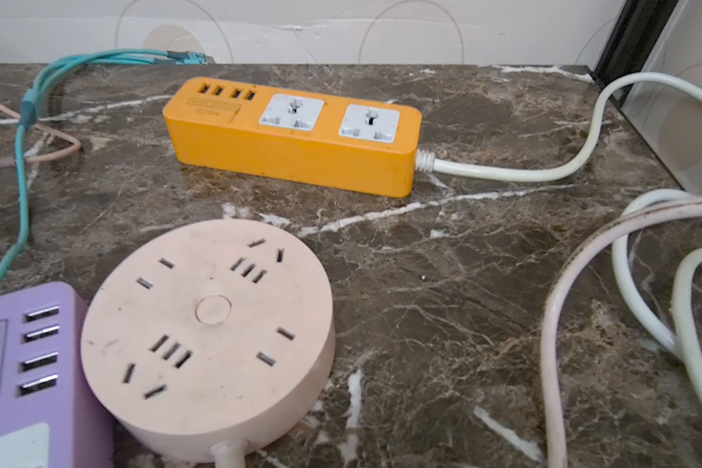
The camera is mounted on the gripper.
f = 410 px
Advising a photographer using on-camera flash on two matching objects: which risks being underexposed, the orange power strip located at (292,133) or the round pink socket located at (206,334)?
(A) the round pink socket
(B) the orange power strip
B

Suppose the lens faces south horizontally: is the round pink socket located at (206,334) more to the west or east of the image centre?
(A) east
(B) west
A

